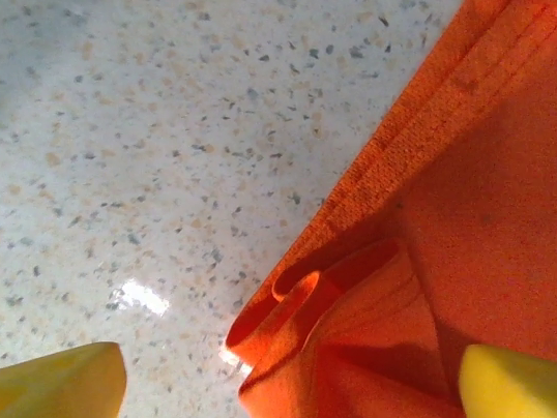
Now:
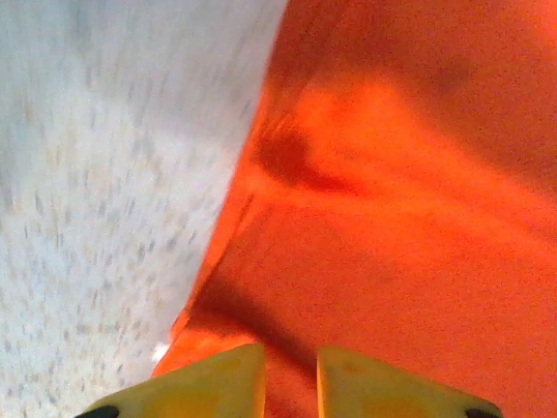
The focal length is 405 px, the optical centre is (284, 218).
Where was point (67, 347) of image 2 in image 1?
[173, 170]
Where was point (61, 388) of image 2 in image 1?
[149, 225]
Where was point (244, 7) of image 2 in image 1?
out of view
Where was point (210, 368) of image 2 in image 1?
on the gripper
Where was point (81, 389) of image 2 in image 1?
[176, 231]
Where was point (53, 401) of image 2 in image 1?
[133, 242]
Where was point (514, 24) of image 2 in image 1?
out of view
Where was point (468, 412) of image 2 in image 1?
on the gripper
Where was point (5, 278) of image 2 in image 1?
[110, 58]
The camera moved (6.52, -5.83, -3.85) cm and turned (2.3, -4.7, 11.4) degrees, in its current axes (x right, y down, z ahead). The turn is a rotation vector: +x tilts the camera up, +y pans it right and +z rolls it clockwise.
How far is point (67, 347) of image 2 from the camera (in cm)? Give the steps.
In image 1: (173, 170)
Lens distortion: small
Without the rotation = (173, 170) rotated by (-2.3, 4.7, -11.4) degrees = (203, 206)
Disparity in y = 206 - 347 = -141 px
Pixels from centre = 206 - 218 = -12 px
Depth = (focal length × move down - pixels from centre × move ahead) / disparity = (405 × (-5.83) - (-12) × (-3.85)) / (-141) = (-2361.15 - 46.2) / (-141) = -2407.35 / (-141) = 17.1 cm
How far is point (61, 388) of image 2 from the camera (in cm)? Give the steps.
In image 1: (149, 225)
Lens distortion: small
Without the rotation = (149, 225) rotated by (-2.3, 4.7, -11.4) degrees = (190, 264)
Disparity in x = 190 - 61 = 129 px
Pixels from centre = 190 - 284 = -94 px
Depth = (focal length × move right - pixels from centre × move ahead) / disparity = (405 × 6.52 - (-94) × (-3.85)) / 129 = (2640.6 - 361.9) / 129 = 2278.7 / 129 = 17.7 cm
